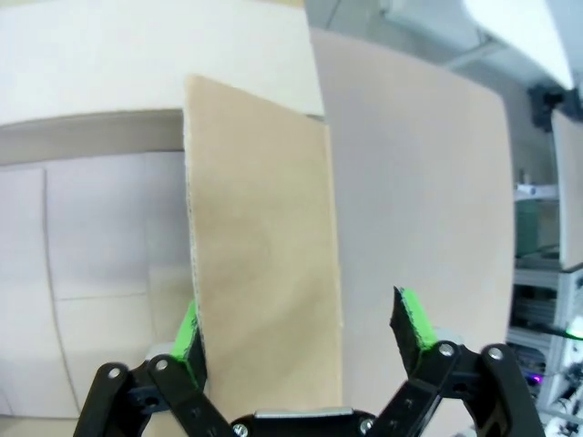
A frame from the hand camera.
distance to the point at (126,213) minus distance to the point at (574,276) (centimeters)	-66.1
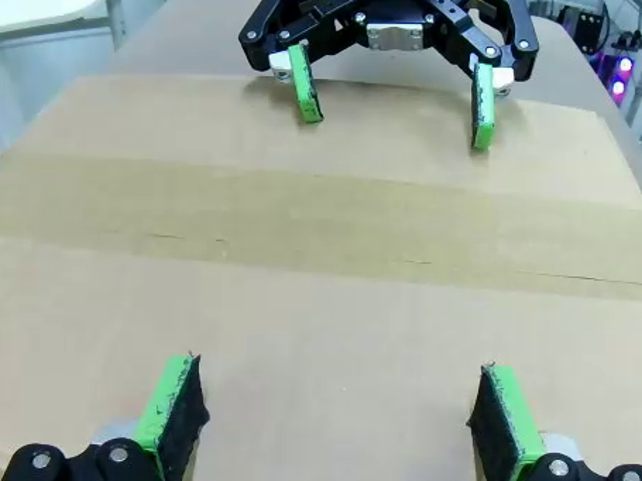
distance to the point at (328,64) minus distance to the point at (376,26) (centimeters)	27.4
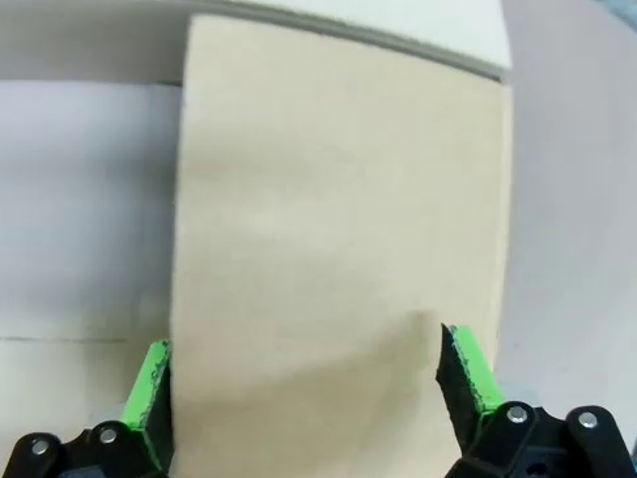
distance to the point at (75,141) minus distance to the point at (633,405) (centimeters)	-24.1
